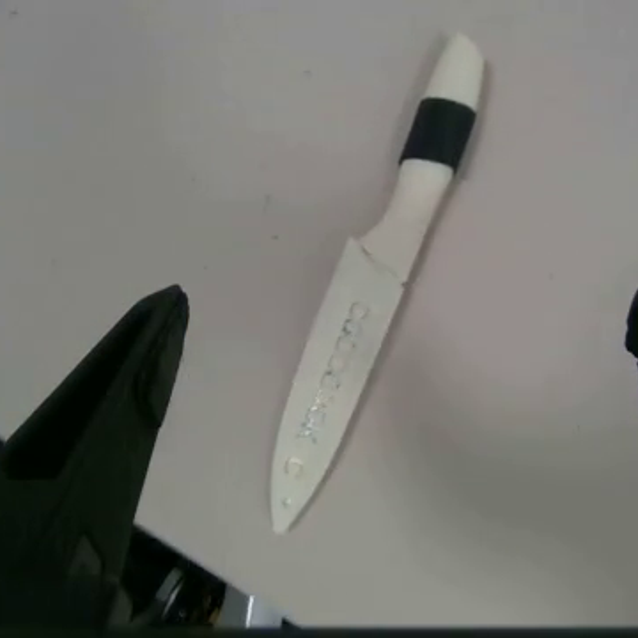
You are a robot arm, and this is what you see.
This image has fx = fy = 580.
How broad is the knife? Give it in cm.
Answer:
2.7
Report the depth value at the knife. Give it in cm.
Answer:
21.7
The knife length? Give it in cm.
Answer:
19.8
